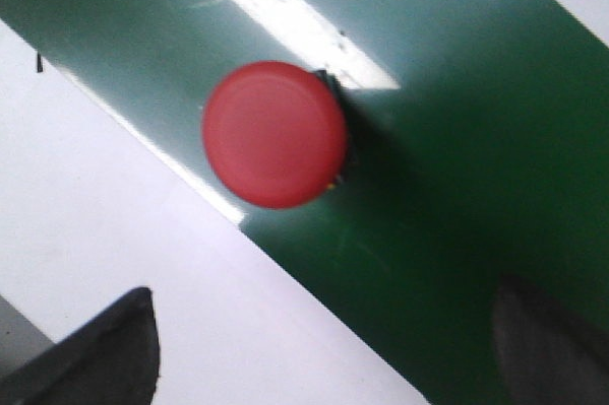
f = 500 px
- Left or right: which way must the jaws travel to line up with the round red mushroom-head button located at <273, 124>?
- left
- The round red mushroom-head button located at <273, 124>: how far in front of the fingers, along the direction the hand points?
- ~0.035 m
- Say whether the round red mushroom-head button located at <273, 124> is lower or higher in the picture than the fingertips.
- higher
